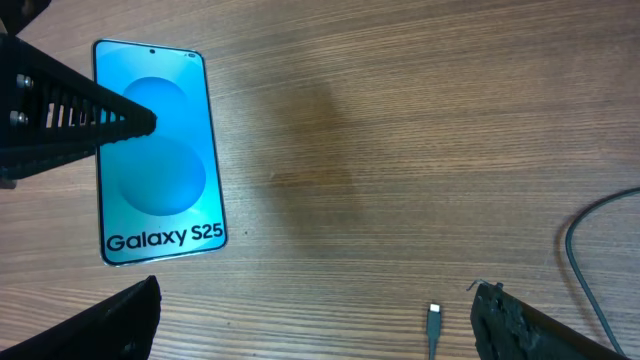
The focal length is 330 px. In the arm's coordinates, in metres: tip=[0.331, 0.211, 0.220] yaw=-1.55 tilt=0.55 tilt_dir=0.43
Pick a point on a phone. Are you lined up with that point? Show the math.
Phone: pixel (161, 205)
Going straight down, the gripper lands at: (374, 232)
Gap right in the image ≈ -0.115 m
Gap up in the image ≈ 0.025 m
Image right, in the arm's axes = (cos(yaw), sin(yaw)) = (cos(-1.55), sin(-1.55)) = (0.021, -1.000)
Image up, in the arm's axes = (-sin(yaw), cos(yaw)) = (1.000, 0.021)
Move = gap right * image right + gap up * image up = -0.115 * (0.021, -1.000) + 0.025 * (1.000, 0.021) = (0.023, 0.116) m
Goal = tip + move = (0.331, 0.211) + (0.023, 0.116) = (0.354, 0.327) m
Distance to move = sqrt(0.023^2 + 0.116^2) = 0.118 m
Lined up (within 0.02 m)? 0.118 >= 0.02, so no
